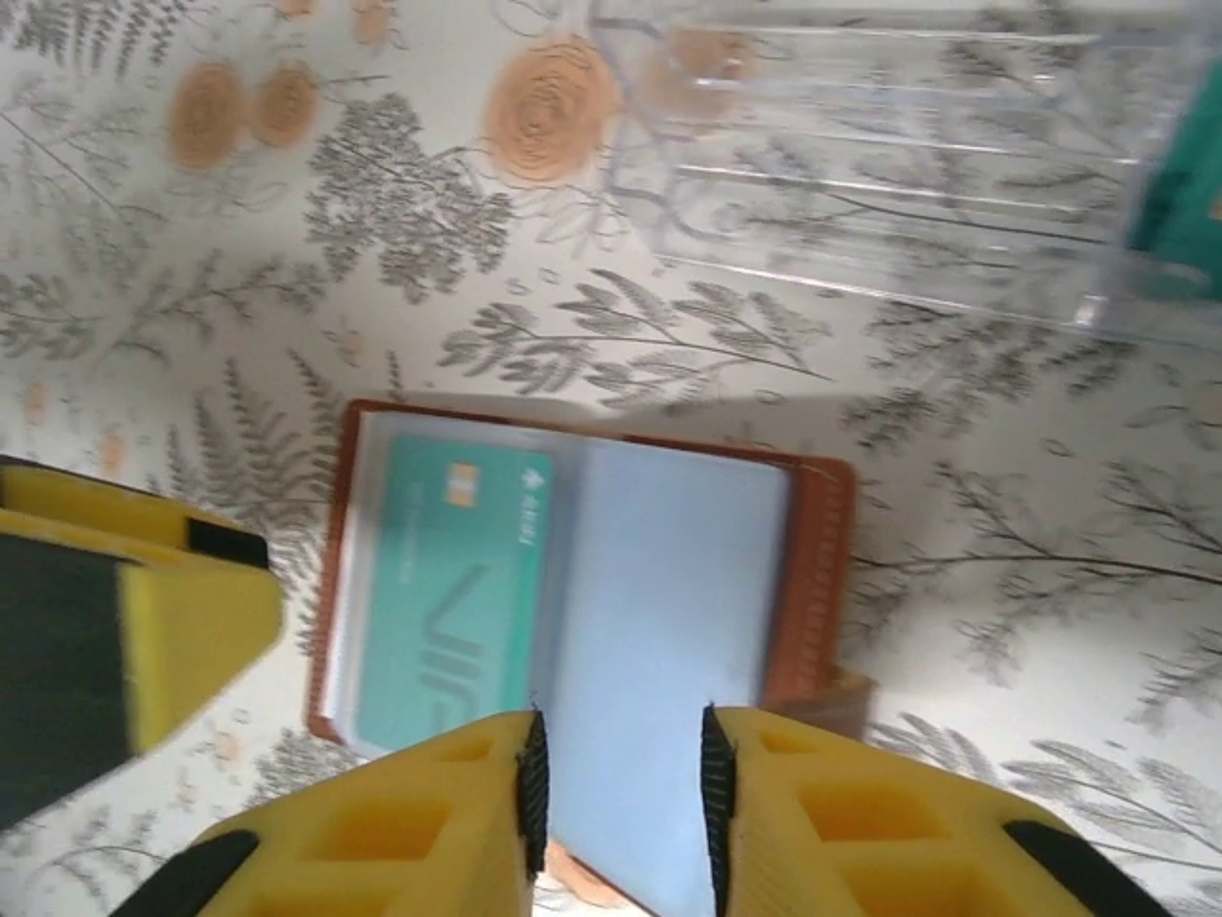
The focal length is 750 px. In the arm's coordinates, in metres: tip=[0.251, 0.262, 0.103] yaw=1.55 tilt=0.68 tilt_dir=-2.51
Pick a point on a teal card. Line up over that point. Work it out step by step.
Teal card: at (461, 549)
Going straight down, the gripper lands at: (760, 659)
Offset right in the picture ≈ -0.081 m
Offset up in the picture ≈ 0.021 m
Picture right, in the arm's axes = (cos(yaw), sin(yaw)) = (cos(1.55), sin(1.55)) = (0.021, 1.000)
Picture up, in the arm's axes = (-sin(yaw), cos(yaw)) = (-1.000, 0.021)
Move = offset right × picture right + offset up × picture up = -0.081 × (0.021, 1.000) + 0.021 × (-1.000, 0.021) = (-0.023, -0.081) m
New position = tip + move = (0.251, 0.262) + (-0.023, -0.081) = (0.228, 0.181) m
Length of the move = √((-0.023)² + (-0.081)²) = 0.084 m
Lined up to begin with (within 0.02 m)? 0.084 ≥ 0.02, so no
